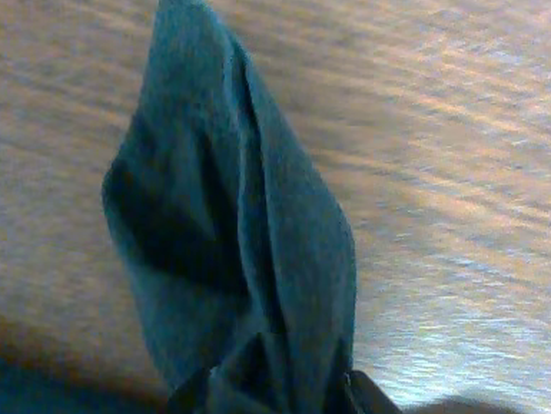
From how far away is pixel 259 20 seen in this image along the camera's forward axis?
110 mm

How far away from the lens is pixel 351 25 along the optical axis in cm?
11.1

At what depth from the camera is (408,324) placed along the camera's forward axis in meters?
0.108

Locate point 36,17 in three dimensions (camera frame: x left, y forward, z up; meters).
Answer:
(0.055, 0.108, 0.043)

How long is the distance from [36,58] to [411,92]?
8.7 centimetres

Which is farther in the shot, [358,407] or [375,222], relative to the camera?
[375,222]

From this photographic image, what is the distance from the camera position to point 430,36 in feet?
0.367

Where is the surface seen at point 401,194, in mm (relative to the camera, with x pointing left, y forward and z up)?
(-30, 109, 3)

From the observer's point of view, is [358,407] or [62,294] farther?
[62,294]

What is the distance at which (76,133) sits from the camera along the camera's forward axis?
0.106m

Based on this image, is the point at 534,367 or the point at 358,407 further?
the point at 534,367

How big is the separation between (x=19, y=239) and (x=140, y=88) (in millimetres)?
44

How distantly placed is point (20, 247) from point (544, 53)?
13.2 centimetres

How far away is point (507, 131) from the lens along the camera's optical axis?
0.111 meters

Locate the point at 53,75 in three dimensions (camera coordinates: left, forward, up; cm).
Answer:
(5.1, 10.7, 3.0)

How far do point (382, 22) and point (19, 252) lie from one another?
0.100 m

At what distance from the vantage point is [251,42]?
0.110 meters

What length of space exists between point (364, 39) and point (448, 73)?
0.022 meters

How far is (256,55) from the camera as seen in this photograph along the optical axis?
11.0 centimetres

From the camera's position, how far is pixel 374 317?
0.353ft

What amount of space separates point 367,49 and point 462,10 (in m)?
0.026
